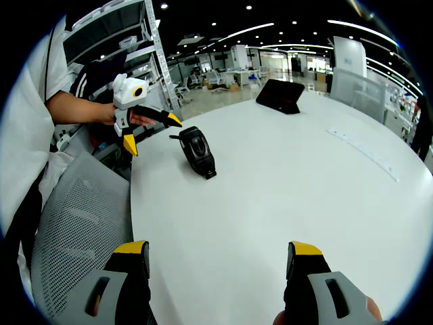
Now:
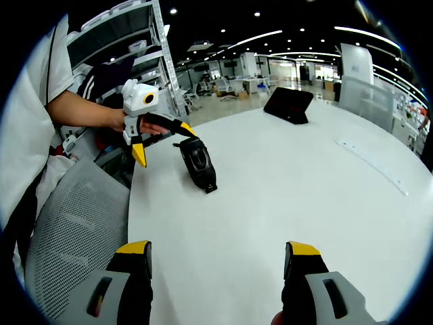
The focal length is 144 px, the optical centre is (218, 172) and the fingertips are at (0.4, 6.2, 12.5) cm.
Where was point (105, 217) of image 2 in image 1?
[108, 210]
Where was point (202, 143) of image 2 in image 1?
[201, 132]
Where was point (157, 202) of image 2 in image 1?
[159, 190]
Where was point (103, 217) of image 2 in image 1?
[106, 209]
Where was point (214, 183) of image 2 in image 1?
[213, 169]
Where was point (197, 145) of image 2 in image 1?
[197, 134]
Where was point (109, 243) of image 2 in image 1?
[114, 234]
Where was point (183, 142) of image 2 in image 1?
[182, 132]
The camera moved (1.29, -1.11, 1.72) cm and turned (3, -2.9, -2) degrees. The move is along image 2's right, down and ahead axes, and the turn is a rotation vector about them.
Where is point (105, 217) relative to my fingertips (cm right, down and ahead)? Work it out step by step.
Match in image 1: (108, 210)
Lens distortion: too large to triangulate
Estimated depth ≈ 22.1 cm
Right of the camera ≈ -23.9 cm
Down from the camera ≈ 9.6 cm
From the fingertips = (right, down, depth) - fingertips = (-23.9, 9.6, 22.1) - (0.4, 6.2, 12.5) = (-24.3, 3.4, 9.6) cm
Between the fingers? no
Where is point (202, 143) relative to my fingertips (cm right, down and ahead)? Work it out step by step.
Match in image 1: (201, 132)
Lens distortion: small
With the camera's turn undone = (201, 132) rotated by (-3, 2.9, 2) degrees = (210, 140)
Shift in x = 210 - 202 = 8 px, too small to triangulate
Estimated depth ≈ 27.8 cm
Right of the camera = (x - centre x) · depth / focal length = (202 - 218) · 27.8 / 144 = -3.1 cm
Down from the camera = (y - centre y) · depth / focal length = (143 - 172) · 27.8 / 144 = -5.6 cm
From the fingertips = (right, down, depth) - fingertips = (-3.1, -5.6, 27.8) - (0.4, 6.2, 12.5) = (-3.5, -11.8, 15.3) cm
Between the fingers? no
